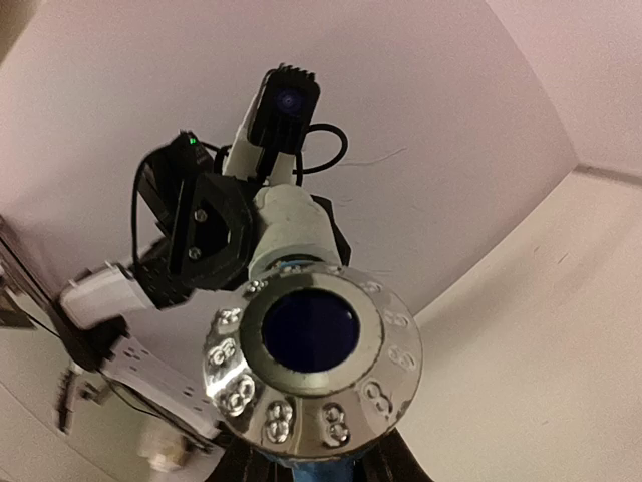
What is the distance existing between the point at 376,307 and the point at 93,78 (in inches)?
25.56

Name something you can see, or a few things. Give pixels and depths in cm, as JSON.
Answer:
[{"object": "chrome-rimmed knob", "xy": [312, 372], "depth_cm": 6.4}]

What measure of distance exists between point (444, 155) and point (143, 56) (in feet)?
1.791

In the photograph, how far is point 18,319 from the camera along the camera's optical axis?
607 mm

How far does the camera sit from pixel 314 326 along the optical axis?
6.8 cm

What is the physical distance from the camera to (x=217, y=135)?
0.532 metres

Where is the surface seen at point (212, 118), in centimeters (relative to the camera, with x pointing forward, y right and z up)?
(52.3, -16.5, 19.9)

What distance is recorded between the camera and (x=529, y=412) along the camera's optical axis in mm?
310

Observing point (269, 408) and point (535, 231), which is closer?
point (269, 408)

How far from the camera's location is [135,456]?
877mm

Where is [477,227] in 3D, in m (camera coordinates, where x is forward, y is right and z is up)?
(0.601, 0.309, 0.027)

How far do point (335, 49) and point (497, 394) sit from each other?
1.820ft

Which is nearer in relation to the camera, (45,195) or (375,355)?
(375,355)

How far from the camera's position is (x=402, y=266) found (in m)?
0.616

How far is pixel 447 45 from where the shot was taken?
0.505 meters

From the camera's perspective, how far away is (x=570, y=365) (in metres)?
0.311

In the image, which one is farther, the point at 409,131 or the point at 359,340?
the point at 409,131

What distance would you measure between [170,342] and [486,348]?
0.584m
